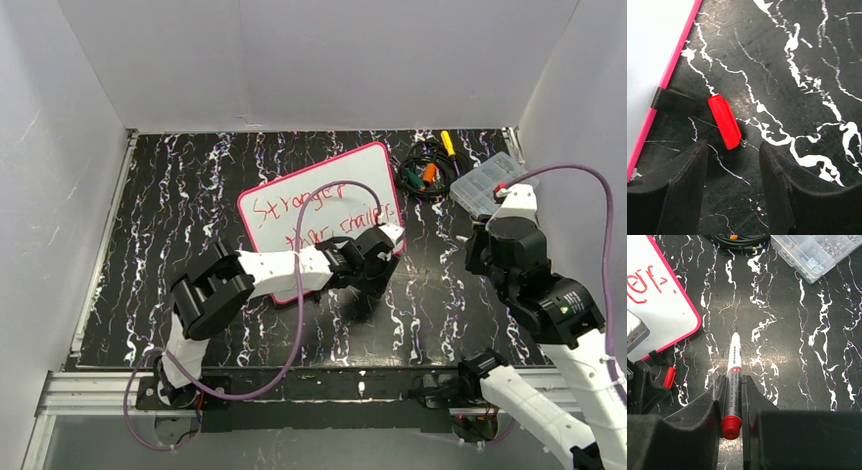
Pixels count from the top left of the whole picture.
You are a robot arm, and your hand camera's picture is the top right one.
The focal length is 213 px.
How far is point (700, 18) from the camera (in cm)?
14.8
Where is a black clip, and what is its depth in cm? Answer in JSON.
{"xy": [674, 101], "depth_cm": 12.7}
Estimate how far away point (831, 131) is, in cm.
19.2
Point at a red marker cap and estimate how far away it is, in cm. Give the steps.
Location: (724, 121)
Opposite edges: (715, 95), (736, 146)
Size in pixels = √((736 - 715)² + (146 - 95)²) = 55 px
Physical size ≈ 4.2 cm
Depth = focal length · physical size / size in pixels = 213 · 4.2 / 55 = 16.3 cm
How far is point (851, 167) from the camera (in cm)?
20.6
